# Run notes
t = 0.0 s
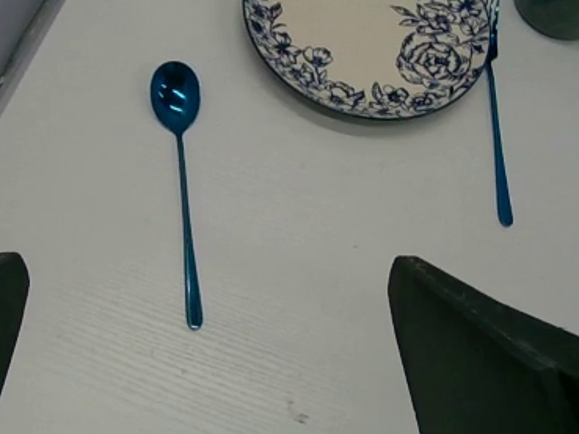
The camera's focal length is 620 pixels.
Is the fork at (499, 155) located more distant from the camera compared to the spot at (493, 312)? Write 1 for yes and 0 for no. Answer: 1
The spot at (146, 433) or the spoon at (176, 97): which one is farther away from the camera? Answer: spoon at (176, 97)
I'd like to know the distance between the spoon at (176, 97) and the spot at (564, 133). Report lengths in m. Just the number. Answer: 0.325
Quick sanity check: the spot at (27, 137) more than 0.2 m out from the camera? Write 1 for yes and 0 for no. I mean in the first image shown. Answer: 1
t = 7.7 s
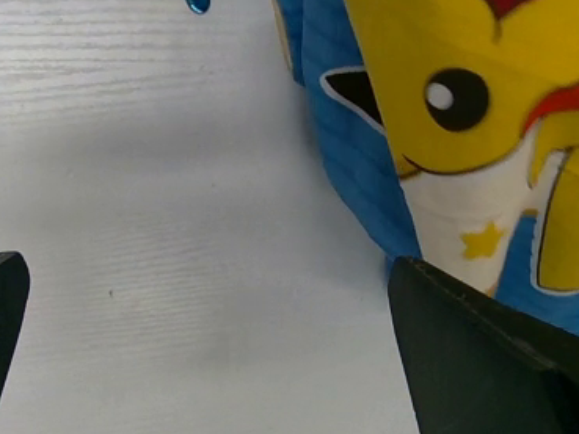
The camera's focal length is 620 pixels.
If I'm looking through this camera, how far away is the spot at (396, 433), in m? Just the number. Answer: 0.352
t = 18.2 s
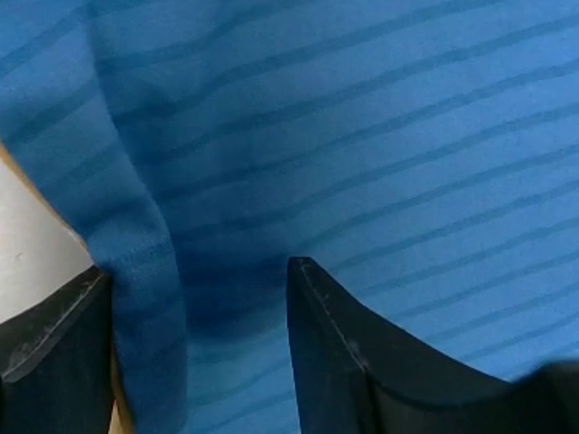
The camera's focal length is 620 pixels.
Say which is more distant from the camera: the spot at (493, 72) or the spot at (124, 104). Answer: spot at (493, 72)
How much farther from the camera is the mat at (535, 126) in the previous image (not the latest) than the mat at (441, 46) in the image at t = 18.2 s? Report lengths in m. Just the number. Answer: 0.043
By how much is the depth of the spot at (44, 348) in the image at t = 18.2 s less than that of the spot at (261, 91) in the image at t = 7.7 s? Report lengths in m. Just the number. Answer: 0.208
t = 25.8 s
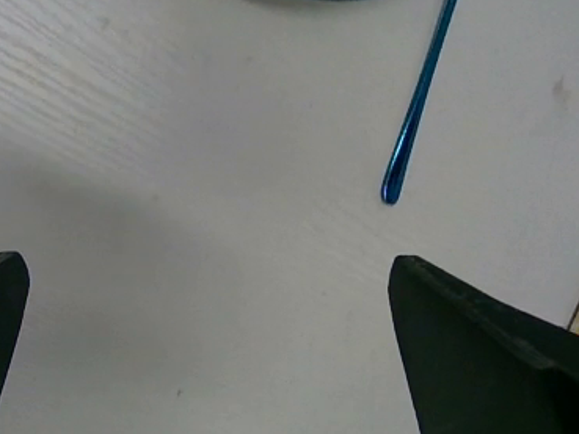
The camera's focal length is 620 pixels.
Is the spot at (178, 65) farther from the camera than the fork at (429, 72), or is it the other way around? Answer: fork at (429, 72)
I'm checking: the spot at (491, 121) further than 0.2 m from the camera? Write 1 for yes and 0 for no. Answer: 1
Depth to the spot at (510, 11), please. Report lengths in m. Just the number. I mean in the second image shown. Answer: 0.169
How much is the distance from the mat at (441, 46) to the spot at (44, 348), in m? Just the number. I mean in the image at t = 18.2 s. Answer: 0.108
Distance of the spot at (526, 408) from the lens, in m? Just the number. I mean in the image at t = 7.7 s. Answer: 0.086
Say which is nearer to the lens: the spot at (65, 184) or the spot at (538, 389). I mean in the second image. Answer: spot at (538, 389)
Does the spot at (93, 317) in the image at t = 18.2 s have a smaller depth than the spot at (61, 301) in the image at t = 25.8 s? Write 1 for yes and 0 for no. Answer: 1
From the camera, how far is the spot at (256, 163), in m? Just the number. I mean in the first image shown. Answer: 0.477
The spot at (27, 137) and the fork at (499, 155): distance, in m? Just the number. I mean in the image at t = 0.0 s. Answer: 0.377
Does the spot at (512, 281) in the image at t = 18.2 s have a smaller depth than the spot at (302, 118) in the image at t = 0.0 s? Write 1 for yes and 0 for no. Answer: 1
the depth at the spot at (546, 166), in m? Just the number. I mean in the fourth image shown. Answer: 0.374
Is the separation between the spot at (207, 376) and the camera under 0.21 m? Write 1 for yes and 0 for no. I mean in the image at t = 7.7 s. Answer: 0
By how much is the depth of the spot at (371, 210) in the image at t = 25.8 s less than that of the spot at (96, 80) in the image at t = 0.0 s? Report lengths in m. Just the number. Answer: 0.164
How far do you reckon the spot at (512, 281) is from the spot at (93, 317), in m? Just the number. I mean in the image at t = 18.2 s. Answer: 0.116
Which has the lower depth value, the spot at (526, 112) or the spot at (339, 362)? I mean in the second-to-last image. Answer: spot at (339, 362)
